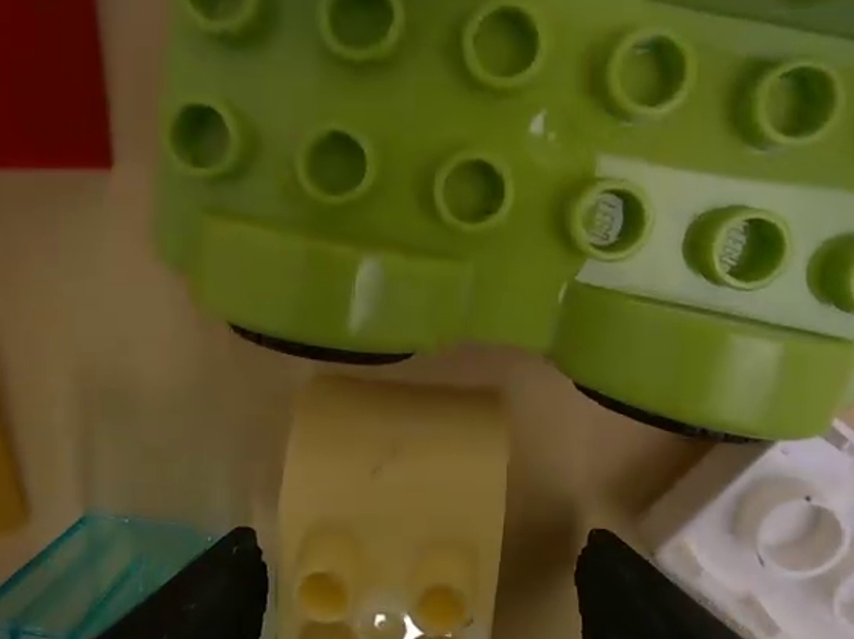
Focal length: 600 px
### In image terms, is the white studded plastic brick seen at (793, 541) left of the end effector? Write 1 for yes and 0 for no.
0

